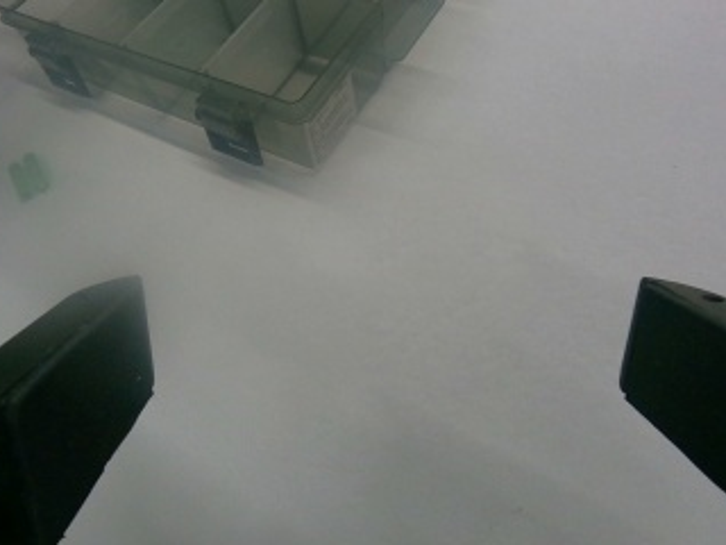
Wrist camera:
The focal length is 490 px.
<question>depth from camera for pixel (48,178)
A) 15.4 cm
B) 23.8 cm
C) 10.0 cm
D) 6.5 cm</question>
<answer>B</answer>
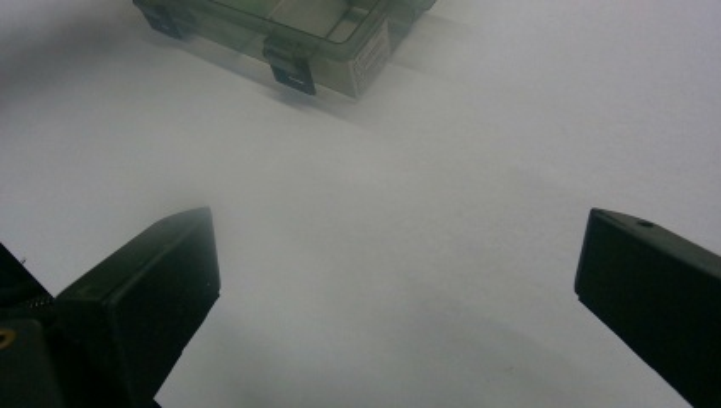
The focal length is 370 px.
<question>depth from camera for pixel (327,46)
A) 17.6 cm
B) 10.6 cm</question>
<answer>A</answer>
